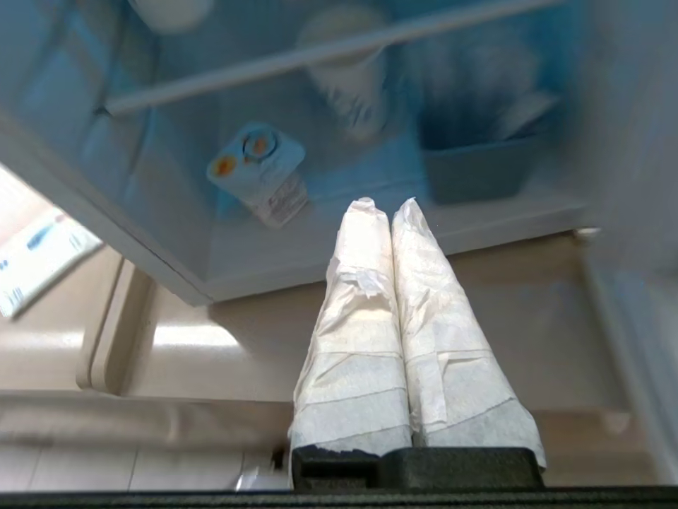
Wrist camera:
Measured from the camera, the farther of point 189,270 and point 669,252 is point 189,270.
A straight line from point 659,157 to point 189,270 would be 324 mm long.
Measured from the camera, point 539,358 is 353 mm away.
Of point 535,223 and point 659,157, nearest the camera position is point 659,157.
Point 292,365 is at a depth of 394 mm.
In this image, the depth of point 145,115 is roughly 327 mm.
Measured point to point, point 145,115 and point 539,358 are 342 mm apart.
The distance separating point 669,252 and point 535,223 is roughly 102 mm.
